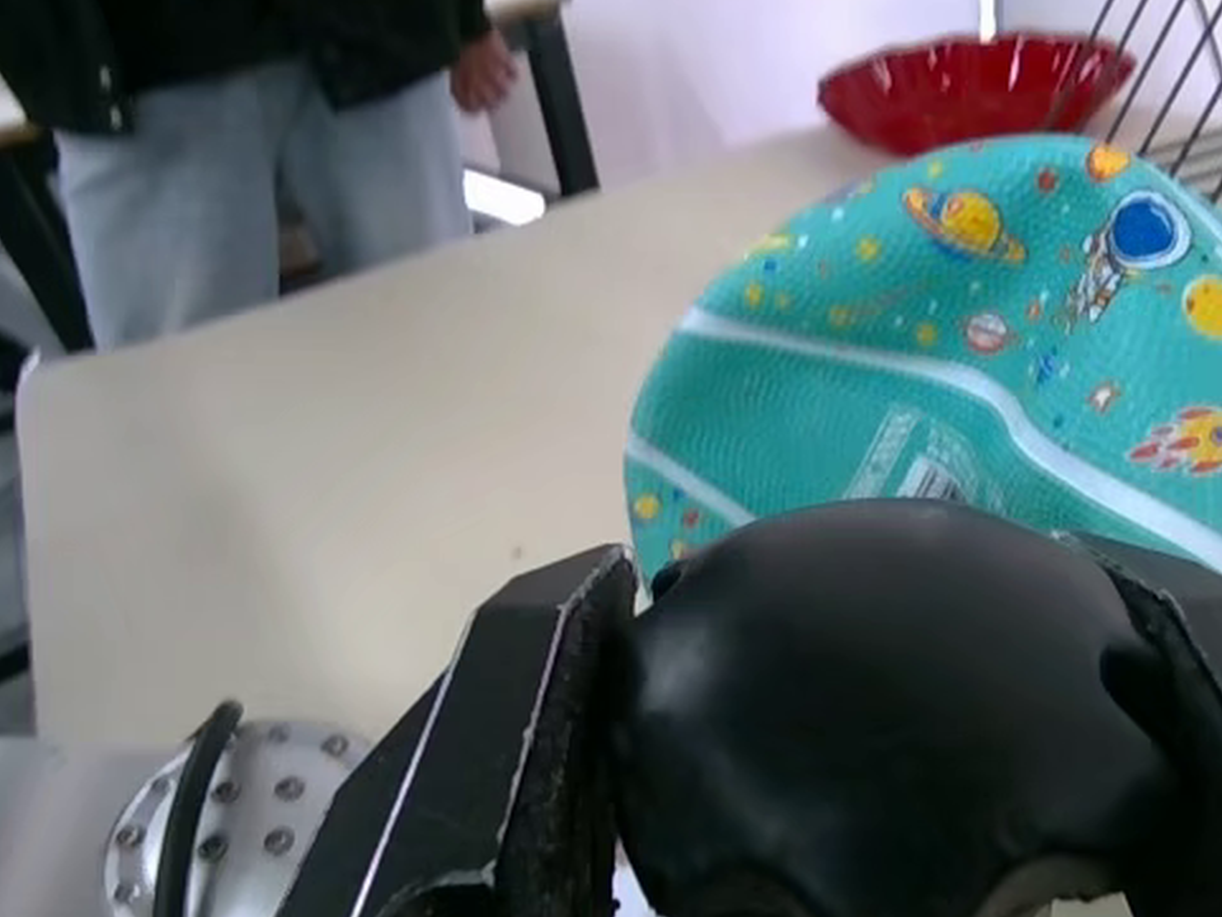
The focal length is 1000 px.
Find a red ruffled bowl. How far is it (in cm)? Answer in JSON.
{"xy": [961, 87], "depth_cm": 82.4}
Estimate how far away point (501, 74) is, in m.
1.097
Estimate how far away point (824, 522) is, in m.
0.077
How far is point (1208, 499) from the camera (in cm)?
17.1
